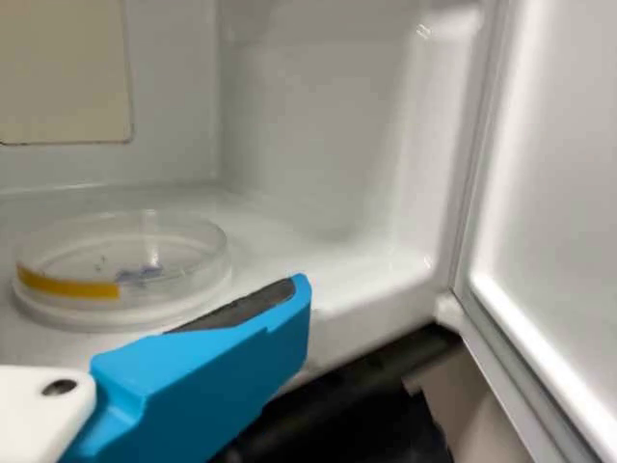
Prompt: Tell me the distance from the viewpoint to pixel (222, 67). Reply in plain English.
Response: That's 35.5 cm.

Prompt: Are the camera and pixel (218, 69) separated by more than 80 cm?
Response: Nope.

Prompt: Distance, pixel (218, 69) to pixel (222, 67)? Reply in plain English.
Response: It's about 0.4 cm.

